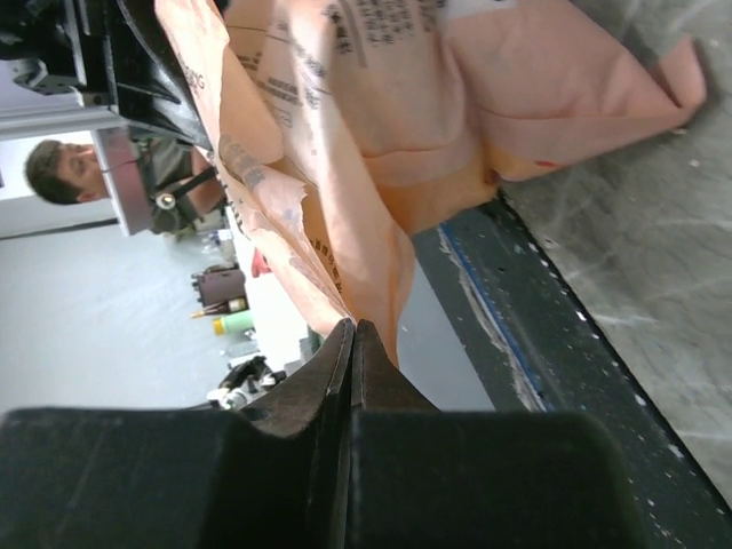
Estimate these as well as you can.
Query: How much more remote from the camera is point <188, 130> than point <697, 296>? Measure in inches. Roughly is fine.
Result: Estimated 5 inches.
Query: How far away does point <554, 103> sit from the point where this was shot? Measure in inches. Roughly is fine.
Result: About 6 inches.
Query: Point <598, 82> is how far from the camera? Measure in inches. Roughly is fine.
Result: Somewhere near 6 inches.
Query: Length of the straight line joining point <598, 82> and point <213, 357>? Measure in inches. Roughly is fine.
Result: I'd say 110 inches.
Query: Which one is closer to the lens, point <479, 69> or point <173, 278>, in this image?
Result: Point <479, 69> is nearer.
Query: What is the distance between the camera and point <213, 357>? Measure in inches. Roughly is fine.
Result: 106 inches.
Query: Estimate the distance that separates point <697, 296> and point <188, 130>. Measure in inches. Roughly is fine.
Result: Close to 11 inches.
